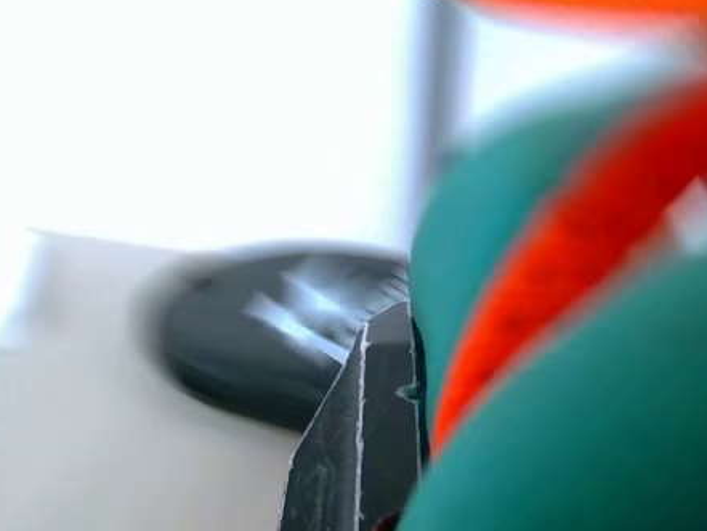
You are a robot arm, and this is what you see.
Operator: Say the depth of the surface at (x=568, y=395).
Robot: roughly 63mm
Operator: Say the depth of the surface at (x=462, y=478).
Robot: roughly 67mm
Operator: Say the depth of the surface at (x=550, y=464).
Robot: roughly 61mm
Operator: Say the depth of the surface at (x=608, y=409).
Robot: roughly 61mm
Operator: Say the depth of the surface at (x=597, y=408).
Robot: roughly 62mm
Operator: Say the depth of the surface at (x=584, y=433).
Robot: roughly 61mm
